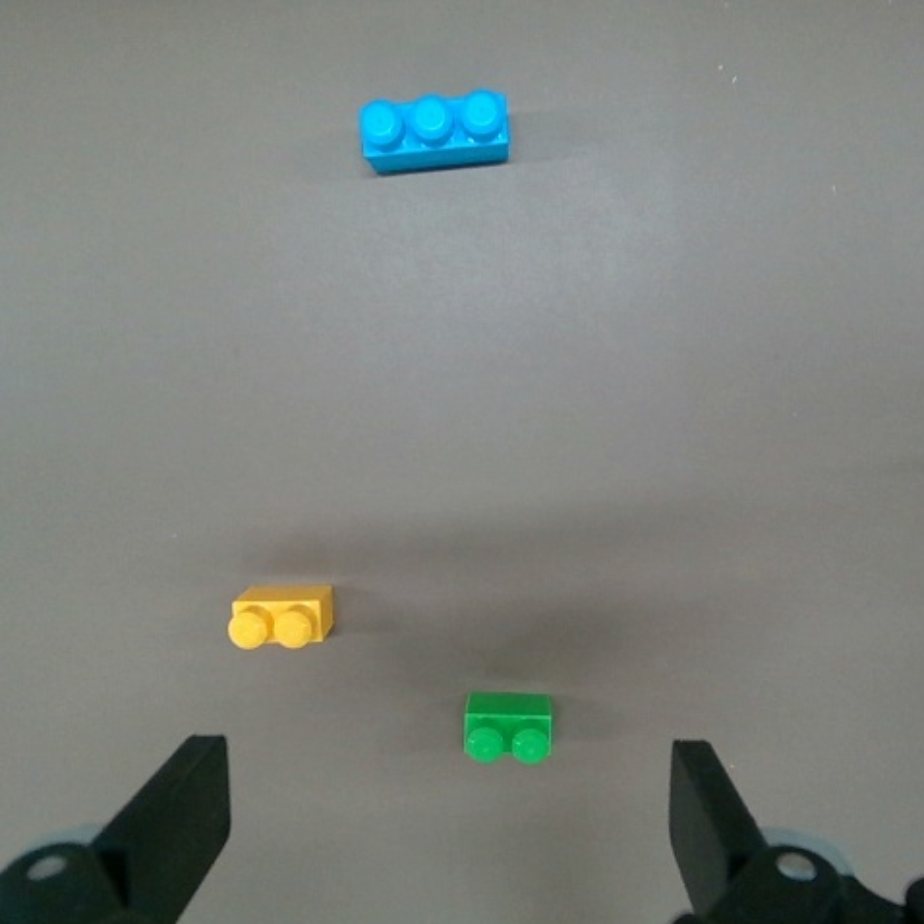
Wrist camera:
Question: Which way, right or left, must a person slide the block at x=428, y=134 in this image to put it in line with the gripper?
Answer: right

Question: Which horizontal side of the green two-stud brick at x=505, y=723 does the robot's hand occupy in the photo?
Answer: left

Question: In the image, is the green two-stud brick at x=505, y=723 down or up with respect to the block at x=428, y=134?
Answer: down

